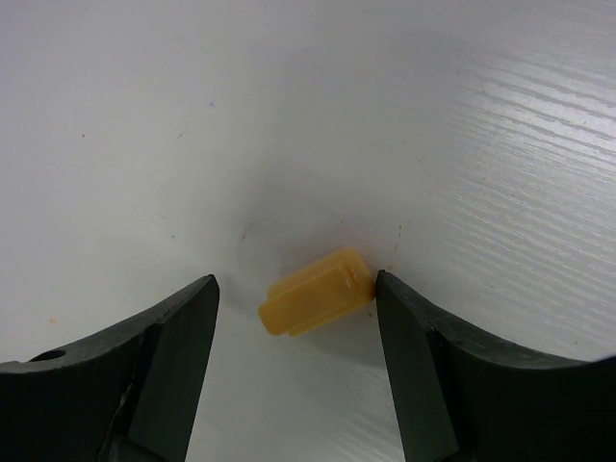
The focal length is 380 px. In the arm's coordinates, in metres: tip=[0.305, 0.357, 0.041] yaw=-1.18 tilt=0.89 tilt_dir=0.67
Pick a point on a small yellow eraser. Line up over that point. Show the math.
Small yellow eraser: at (330, 288)
Where the gripper would land: (296, 282)
Error right in the picture ≈ 0.014 m
Error up in the picture ≈ -0.002 m
Picture right, in the arm's axes = (cos(yaw), sin(yaw)) = (cos(-1.18), sin(-1.18)) = (0.381, -0.925)
Picture up, in the arm's axes = (-sin(yaw), cos(yaw)) = (0.925, 0.381)
Move = error right × picture right + error up × picture up = 0.014 × (0.381, -0.925) + (-0.002) × (0.925, 0.381) = (0.003, -0.014) m
New position = tip + move = (0.305, 0.357) + (0.003, -0.014) = (0.308, 0.343) m
Length of the move = √(0.003² + (-0.014)²) = 0.014 m
Already lined up (within 0.02 m)? 0.014 < 0.02, so yes
